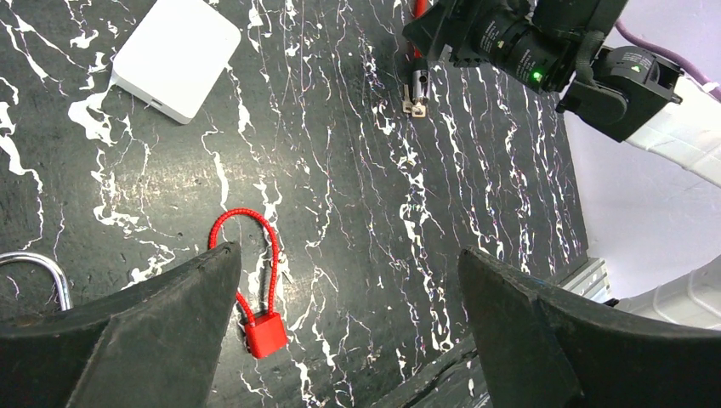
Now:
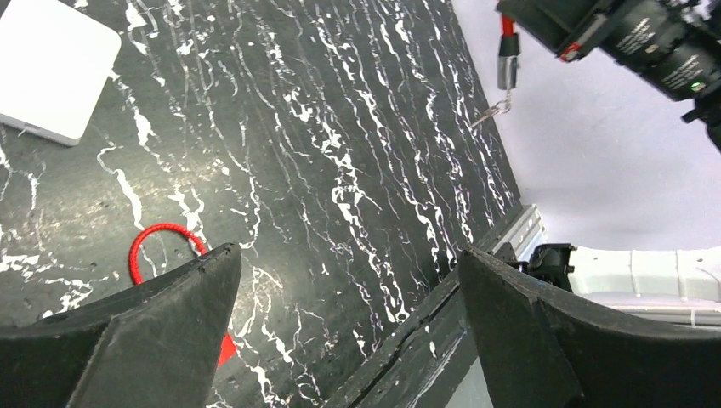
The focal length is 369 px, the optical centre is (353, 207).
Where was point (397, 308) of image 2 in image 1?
[443, 336]
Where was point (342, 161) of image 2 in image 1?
[415, 180]
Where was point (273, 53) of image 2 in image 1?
[368, 65]
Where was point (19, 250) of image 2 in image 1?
[125, 209]
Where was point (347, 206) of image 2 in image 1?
[412, 225]
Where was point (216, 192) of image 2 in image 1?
[295, 188]
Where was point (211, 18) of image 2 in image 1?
[319, 26]
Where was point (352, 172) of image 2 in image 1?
[422, 192]
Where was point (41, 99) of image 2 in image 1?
[169, 79]
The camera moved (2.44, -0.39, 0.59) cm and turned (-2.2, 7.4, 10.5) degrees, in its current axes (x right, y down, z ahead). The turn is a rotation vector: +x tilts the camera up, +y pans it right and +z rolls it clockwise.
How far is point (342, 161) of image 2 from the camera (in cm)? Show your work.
In image 1: (415, 180)
Lens distortion: small
Without the rotation = (415, 180) rotated by (2.2, -7.4, -10.5) degrees = (360, 160)
Parallax in x = 360 - 342 = 18 px
Pixels from centre = 360 - 353 = 7 px
Depth = (focal length * move right - pixels from centre * move ahead) / parallax = (369 * 2.44 - 7 * 0.59) / 18 = (900.36 - 4.13) / 18 = 896.23 / 18 = 49.8 cm
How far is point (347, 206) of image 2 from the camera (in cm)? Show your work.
In image 1: (412, 225)
Lens distortion: small
Without the rotation = (412, 225) rotated by (2.2, -7.4, -10.5) degrees = (365, 204)
Parallax in x = 365 - 347 = 18 px
Pixels from centre = 365 - 353 = 12 px
Depth = (focal length * move right - pixels from centre * move ahead) / parallax = (369 * 2.44 - 12 * 0.59) / 18 = (900.36 - 7.08) / 18 = 893.28 / 18 = 49.6 cm
